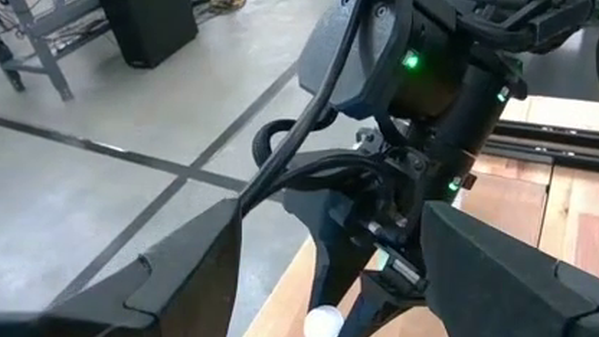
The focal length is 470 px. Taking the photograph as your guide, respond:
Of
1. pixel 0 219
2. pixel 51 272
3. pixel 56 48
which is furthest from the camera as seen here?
pixel 56 48

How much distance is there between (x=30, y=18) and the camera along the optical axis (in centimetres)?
285.2

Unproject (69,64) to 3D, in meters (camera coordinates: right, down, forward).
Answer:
(-1.773, -0.806, 3.537)

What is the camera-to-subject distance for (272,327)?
0.39m

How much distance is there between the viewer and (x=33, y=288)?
1832mm

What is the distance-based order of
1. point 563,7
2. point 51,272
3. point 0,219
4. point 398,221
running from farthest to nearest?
point 0,219
point 51,272
point 398,221
point 563,7

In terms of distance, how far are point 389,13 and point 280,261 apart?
1582 millimetres

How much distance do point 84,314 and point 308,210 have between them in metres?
0.23

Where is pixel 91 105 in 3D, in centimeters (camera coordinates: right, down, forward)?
(-133.6, -40.3, 296.4)

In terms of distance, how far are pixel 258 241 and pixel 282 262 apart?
0.16 metres

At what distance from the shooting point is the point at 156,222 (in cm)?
201.3

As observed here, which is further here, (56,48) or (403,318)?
(56,48)

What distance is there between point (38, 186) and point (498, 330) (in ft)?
8.76

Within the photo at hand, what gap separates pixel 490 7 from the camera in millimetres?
244

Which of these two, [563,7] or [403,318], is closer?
[563,7]

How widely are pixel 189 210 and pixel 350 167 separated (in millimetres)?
1857

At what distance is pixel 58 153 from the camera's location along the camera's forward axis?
8.494 feet

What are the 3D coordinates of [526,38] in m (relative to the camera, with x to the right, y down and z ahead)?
(0.110, -0.063, 0.222)

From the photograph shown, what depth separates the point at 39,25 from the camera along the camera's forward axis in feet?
9.48

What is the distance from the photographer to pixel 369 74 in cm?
22.6

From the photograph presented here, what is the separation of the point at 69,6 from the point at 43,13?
0.19 m

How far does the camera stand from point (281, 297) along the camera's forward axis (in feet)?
1.36

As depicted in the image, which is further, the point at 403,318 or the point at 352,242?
the point at 403,318
